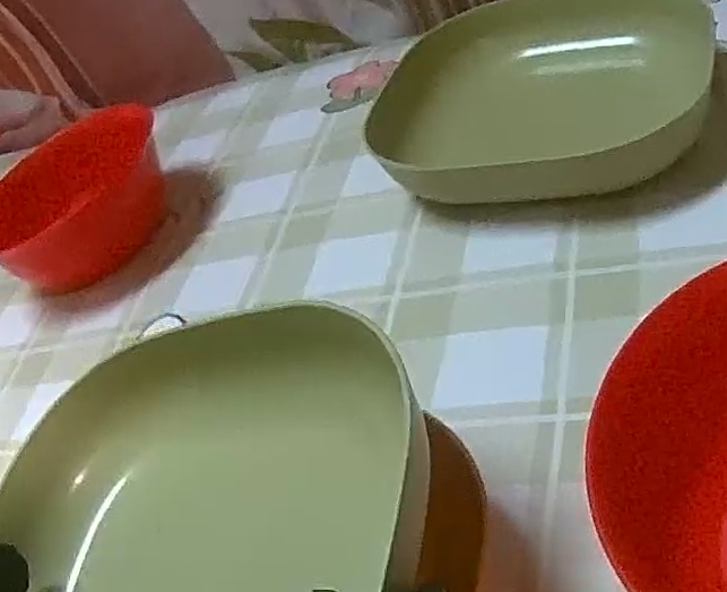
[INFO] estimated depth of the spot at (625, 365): 0.191 metres
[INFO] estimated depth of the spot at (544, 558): 0.218 metres
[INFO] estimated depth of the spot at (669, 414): 0.195 metres
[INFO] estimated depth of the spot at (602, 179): 0.301 metres
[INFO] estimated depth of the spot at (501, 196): 0.321 metres
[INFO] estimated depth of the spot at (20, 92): 0.643 metres
